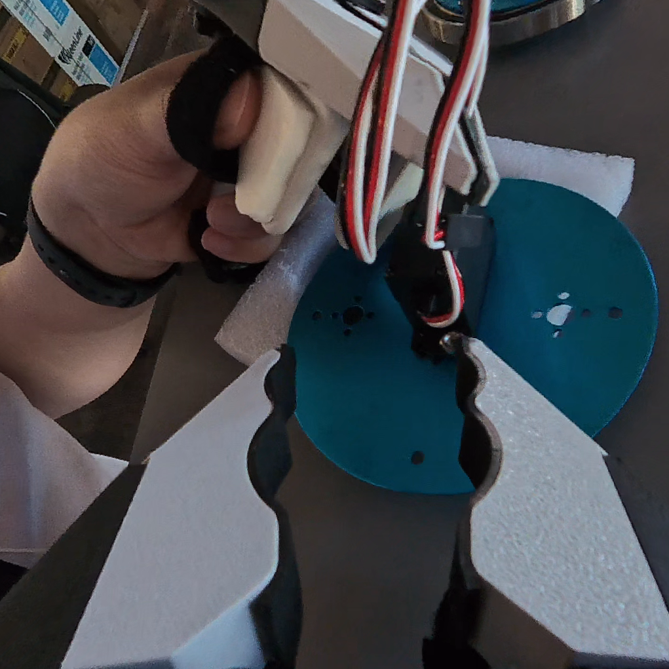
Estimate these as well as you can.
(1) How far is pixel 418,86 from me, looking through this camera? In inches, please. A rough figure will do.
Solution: 5 in
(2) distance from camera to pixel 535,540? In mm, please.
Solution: 72 mm
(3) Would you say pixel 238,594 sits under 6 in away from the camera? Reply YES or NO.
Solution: YES
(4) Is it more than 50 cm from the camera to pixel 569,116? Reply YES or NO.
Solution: NO
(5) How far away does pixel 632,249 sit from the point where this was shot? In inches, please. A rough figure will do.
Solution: 6 in
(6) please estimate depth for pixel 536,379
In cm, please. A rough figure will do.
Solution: 15 cm
